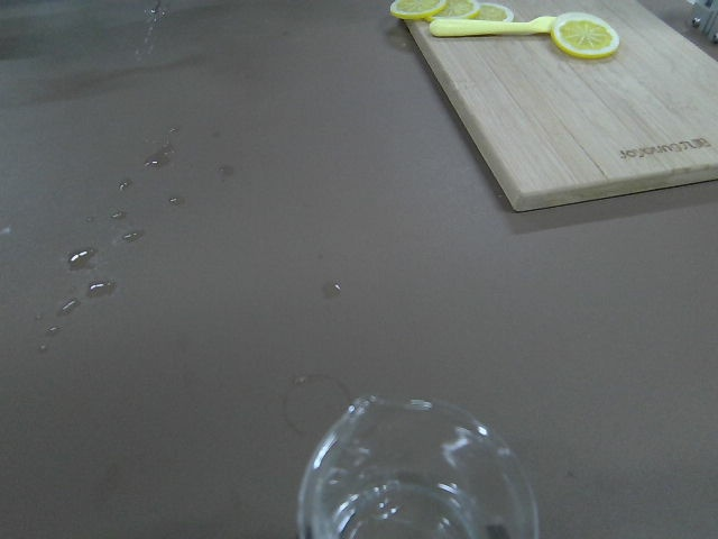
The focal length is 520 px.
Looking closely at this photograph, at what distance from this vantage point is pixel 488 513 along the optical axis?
22.4 cm

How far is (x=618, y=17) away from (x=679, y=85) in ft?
0.429

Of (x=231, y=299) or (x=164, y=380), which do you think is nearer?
(x=164, y=380)

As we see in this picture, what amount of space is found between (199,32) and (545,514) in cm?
55.5

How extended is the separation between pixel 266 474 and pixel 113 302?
150mm

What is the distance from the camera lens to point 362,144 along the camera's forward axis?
1.370 feet

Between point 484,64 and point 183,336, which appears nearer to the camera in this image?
point 183,336

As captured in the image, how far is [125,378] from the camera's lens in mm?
283

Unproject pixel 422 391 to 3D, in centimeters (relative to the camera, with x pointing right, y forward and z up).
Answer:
(3.3, 27.3, -6.5)

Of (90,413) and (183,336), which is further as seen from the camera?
(183,336)

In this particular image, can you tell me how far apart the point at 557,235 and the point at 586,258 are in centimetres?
2.5

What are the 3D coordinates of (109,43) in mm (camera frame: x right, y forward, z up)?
(-267, 551, 239)

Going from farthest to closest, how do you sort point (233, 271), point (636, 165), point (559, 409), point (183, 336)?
point (636, 165), point (233, 271), point (183, 336), point (559, 409)

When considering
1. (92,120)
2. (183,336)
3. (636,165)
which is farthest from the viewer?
(92,120)

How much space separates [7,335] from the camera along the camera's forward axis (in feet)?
0.998

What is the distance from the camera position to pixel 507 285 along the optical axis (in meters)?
0.318

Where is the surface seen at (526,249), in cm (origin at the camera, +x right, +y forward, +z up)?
(10.8, 33.6, 1.2)

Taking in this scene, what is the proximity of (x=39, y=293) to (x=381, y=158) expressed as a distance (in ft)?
0.830

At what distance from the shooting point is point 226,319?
1.010 feet

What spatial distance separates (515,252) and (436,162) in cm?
10.4

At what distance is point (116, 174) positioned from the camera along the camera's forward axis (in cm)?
40.2

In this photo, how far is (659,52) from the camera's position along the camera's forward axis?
46.7 cm

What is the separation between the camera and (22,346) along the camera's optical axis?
0.299m
